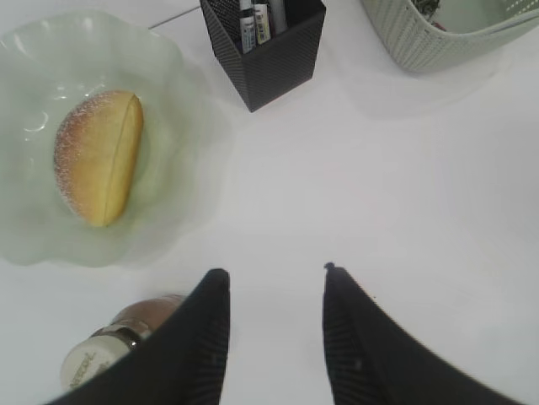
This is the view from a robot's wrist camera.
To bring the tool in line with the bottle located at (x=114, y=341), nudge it left.
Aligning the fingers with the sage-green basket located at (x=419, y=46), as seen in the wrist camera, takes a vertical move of 2 in up.
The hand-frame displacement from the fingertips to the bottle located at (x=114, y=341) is 4 in left, 4 in down and 4 in forward.
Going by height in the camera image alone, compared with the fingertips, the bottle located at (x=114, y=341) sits lower.
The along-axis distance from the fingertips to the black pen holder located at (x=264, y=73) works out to 9 in.
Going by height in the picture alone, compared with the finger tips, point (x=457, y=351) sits lower.
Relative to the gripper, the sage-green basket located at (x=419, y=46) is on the right.
